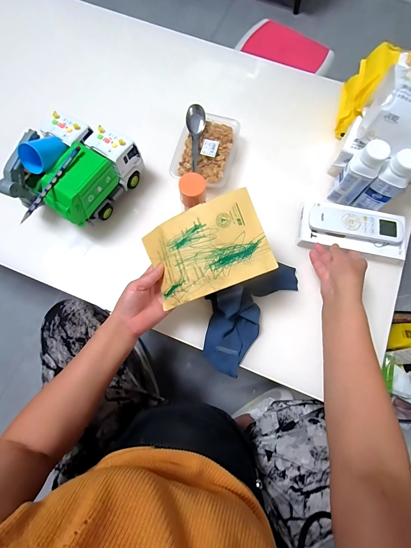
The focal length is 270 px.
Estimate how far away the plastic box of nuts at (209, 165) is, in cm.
56.2
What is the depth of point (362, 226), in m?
0.486
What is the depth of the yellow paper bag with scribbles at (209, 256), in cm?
39.9
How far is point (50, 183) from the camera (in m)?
0.427
